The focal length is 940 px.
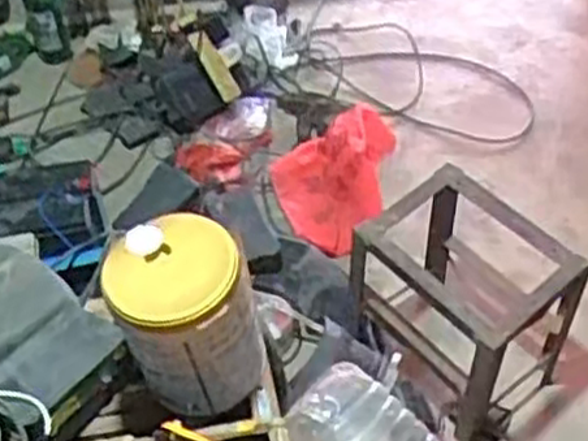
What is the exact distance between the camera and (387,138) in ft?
5.581

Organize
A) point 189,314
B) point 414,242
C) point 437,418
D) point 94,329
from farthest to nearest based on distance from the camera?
point 414,242, point 437,418, point 94,329, point 189,314

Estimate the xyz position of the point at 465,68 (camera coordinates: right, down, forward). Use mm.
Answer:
(349, -311, 1919)

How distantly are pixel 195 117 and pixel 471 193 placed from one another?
665 millimetres

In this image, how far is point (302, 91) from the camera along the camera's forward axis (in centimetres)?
187.6

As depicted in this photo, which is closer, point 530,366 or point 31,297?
point 31,297

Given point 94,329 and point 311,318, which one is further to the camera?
point 311,318

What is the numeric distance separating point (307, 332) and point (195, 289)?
24.73 inches

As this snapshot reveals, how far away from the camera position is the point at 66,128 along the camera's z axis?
71.47 inches

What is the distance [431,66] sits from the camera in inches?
75.63

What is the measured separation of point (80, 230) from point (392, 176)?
1.703ft

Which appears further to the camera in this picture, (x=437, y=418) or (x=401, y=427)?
(x=437, y=418)

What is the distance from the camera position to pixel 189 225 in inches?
34.88

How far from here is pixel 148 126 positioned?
179.3cm

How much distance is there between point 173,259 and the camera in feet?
2.868

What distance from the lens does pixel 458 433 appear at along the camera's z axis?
1382 millimetres

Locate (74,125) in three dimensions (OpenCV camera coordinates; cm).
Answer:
(-41.1, -17.8, 181.0)

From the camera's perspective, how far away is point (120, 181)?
6.022 feet

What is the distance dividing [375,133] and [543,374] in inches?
20.80

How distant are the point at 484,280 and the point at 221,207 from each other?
462mm

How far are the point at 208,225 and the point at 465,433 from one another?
671 millimetres

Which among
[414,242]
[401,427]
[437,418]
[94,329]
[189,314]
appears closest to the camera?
[189,314]

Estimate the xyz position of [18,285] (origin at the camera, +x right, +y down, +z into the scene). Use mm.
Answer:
(-289, 69, 1009)
